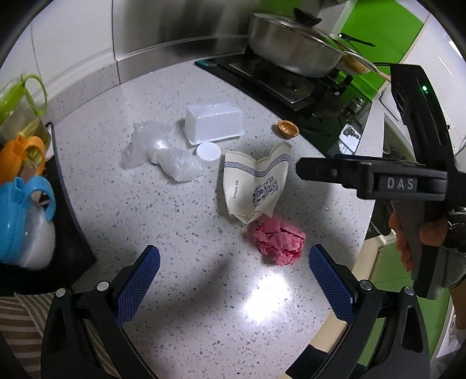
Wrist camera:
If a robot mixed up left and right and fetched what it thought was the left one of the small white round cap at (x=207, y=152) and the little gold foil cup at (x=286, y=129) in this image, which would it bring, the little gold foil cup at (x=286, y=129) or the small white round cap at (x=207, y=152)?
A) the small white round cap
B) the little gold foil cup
B) the little gold foil cup
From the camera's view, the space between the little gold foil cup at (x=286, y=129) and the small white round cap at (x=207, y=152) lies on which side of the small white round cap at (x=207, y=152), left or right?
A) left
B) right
B) right
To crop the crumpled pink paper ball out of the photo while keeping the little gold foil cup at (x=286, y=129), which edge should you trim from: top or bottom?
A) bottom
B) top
A) bottom
